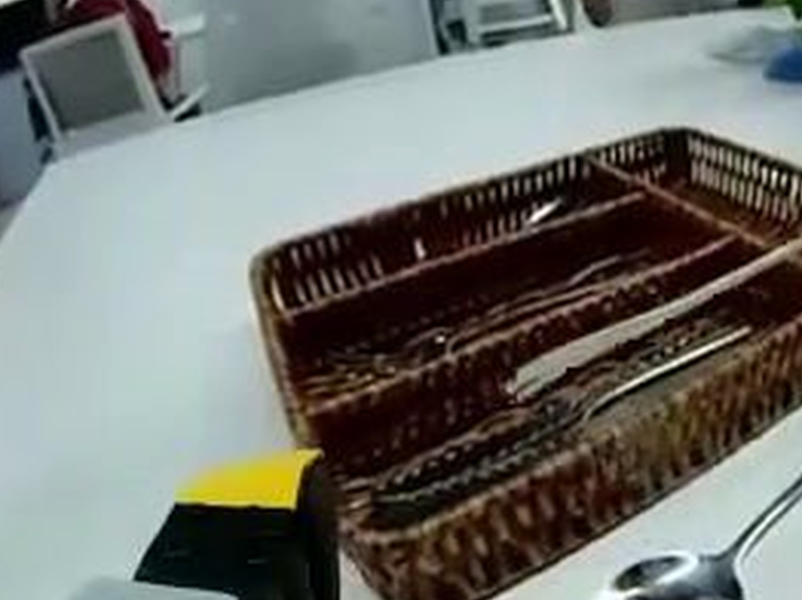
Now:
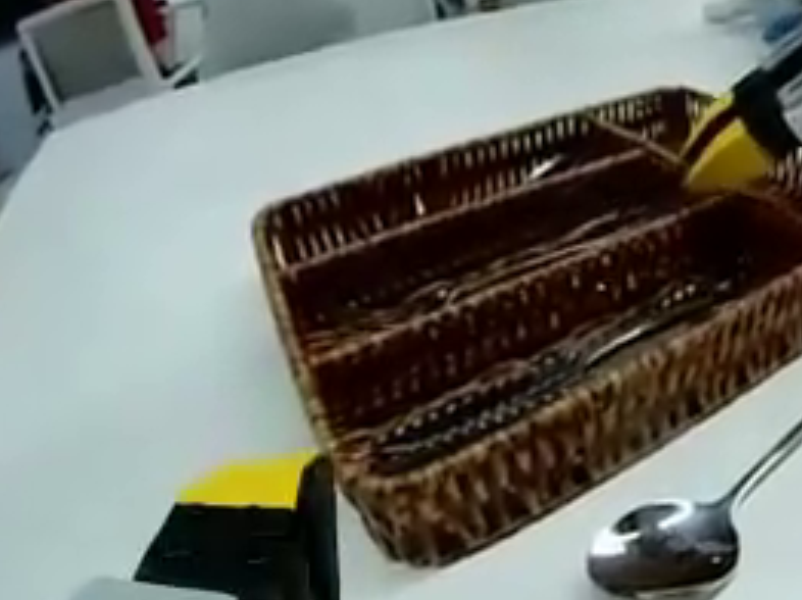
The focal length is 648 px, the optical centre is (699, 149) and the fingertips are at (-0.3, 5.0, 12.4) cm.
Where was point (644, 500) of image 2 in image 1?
[647, 553]
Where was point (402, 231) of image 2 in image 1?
[401, 276]
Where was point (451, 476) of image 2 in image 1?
[449, 530]
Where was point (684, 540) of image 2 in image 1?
[687, 594]
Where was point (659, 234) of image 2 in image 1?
[661, 280]
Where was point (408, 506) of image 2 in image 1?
[406, 559]
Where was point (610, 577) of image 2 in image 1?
out of view
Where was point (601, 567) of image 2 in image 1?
out of view
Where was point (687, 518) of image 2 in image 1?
[690, 571]
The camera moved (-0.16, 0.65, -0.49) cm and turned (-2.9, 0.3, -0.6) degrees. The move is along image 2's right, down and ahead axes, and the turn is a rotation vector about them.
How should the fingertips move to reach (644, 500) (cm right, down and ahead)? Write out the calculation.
Match in image 1: (647, 553)
Lens distortion: too large to triangulate
Estimated depth ≈ 22.7 cm
Right of the camera ≈ -2.2 cm
Down from the camera ≈ 13.8 cm
Offset = (right, down, depth) − fingertips = (-2.2, 13.8, 22.7) − (-0.3, 5.0, 12.4) = (-1.9, 8.8, 10.3) cm
Between the fingers? no
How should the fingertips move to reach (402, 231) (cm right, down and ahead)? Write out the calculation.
Match in image 1: (401, 276)
Lens distortion: too large to triangulate
Estimated depth ≈ 32.7 cm
Right of the camera ≈ -16.3 cm
Down from the camera ≈ 4.5 cm
Offset = (right, down, depth) − fingertips = (-16.3, 4.5, 32.7) − (-0.3, 5.0, 12.4) = (-16.0, -0.5, 20.3) cm
Between the fingers? no
